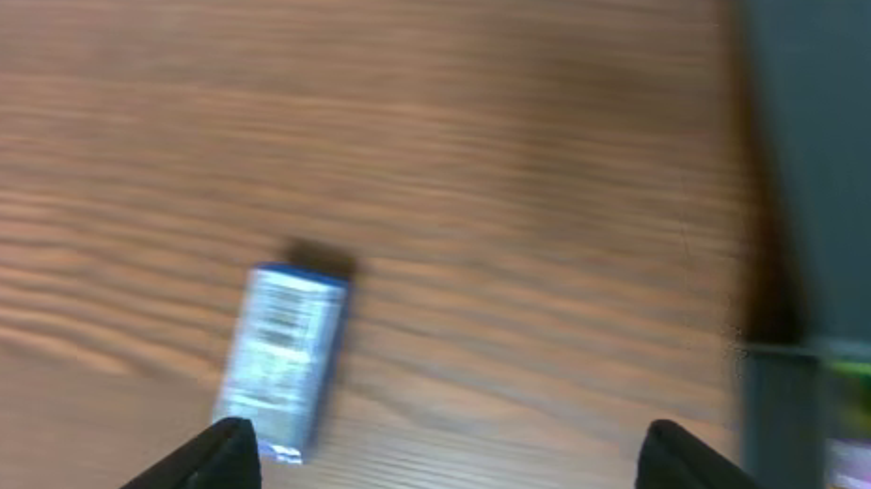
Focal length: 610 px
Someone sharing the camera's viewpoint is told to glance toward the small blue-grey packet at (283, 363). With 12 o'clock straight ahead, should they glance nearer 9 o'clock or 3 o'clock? 9 o'clock
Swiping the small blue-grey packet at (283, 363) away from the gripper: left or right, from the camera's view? left
